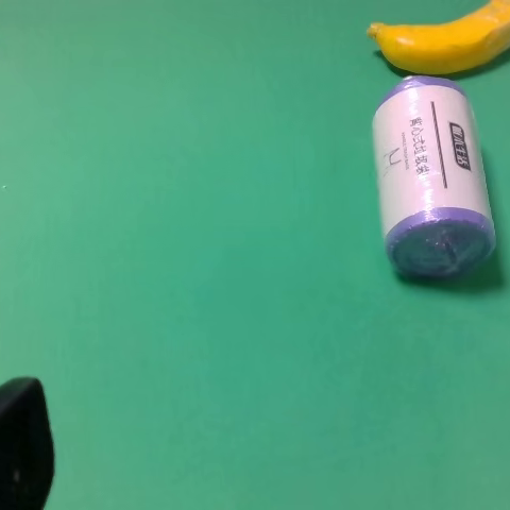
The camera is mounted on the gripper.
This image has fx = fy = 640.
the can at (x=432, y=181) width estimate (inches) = 2.4
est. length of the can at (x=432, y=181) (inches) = 5.1
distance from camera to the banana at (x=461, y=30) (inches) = 18.9
